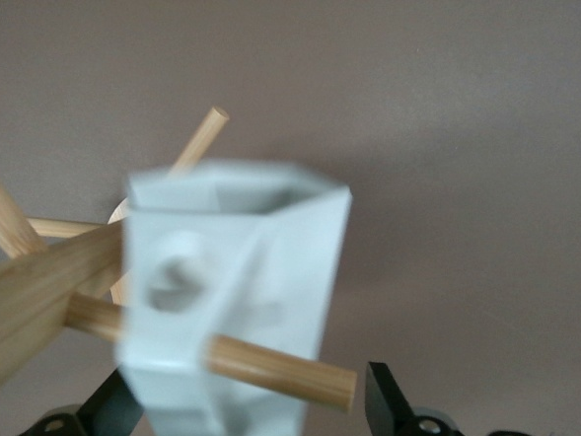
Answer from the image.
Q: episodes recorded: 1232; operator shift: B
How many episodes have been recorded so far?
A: 1232 episodes
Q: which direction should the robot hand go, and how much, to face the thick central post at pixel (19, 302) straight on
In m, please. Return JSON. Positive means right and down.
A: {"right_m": -0.048, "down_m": -0.055}
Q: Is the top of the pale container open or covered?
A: The top of the pale container is open.
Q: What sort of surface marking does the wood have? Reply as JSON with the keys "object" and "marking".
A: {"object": "wooden rack", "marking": "natural wood grain"}
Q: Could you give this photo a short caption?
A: A pale blue, angular container sits by a wooden rack with round pegs, against a plain grey-brown background.
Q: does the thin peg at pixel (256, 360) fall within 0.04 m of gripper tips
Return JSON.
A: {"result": false}
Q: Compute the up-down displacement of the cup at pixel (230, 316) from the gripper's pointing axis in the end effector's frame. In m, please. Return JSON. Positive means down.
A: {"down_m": -0.045}
